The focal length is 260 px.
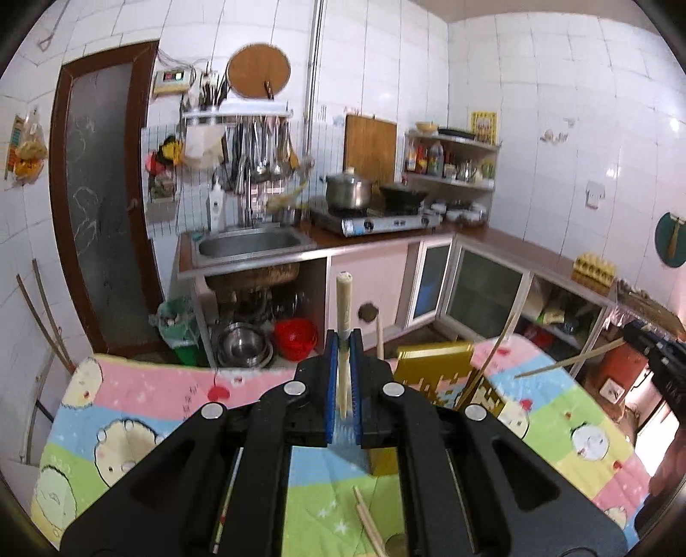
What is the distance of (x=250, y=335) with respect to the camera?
1227mm

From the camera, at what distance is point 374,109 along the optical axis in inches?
61.74

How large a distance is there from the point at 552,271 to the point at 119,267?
233.1 centimetres

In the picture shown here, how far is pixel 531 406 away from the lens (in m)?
0.347

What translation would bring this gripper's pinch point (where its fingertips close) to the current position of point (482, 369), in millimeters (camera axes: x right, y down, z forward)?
(185, 93, 168)

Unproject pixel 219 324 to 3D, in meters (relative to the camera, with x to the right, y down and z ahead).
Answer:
(-0.682, 0.287, 1.333)

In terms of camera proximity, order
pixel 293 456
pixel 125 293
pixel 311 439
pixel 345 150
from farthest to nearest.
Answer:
pixel 345 150
pixel 125 293
pixel 293 456
pixel 311 439

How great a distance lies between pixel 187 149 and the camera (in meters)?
0.957

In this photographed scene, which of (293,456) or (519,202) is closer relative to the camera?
(293,456)

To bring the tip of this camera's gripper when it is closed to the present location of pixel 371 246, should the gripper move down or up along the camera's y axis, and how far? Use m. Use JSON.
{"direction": "up", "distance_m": 0.157}

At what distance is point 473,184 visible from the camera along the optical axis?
168.3 cm

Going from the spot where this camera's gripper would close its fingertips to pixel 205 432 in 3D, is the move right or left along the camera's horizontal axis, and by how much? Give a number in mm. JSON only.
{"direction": "left", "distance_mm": 35}

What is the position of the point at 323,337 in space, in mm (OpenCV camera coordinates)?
(-99, 325, 1299)

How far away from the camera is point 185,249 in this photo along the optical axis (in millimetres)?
1000

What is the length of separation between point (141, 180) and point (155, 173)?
0.140m

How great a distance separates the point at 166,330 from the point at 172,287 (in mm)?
378

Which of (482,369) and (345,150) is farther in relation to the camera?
(345,150)

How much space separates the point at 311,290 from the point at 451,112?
1.967m

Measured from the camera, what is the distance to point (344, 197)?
4.205 feet

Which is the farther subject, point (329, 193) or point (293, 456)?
point (329, 193)

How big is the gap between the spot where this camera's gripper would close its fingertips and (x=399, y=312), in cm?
155.8

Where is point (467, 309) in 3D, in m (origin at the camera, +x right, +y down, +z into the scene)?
(0.816, 0.238, 1.599)

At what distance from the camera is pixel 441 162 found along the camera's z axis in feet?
5.808

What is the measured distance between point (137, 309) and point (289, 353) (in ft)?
3.226

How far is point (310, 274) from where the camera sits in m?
1.279

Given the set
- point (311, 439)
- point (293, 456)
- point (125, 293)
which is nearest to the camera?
point (311, 439)

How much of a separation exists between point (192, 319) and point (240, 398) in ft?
3.030
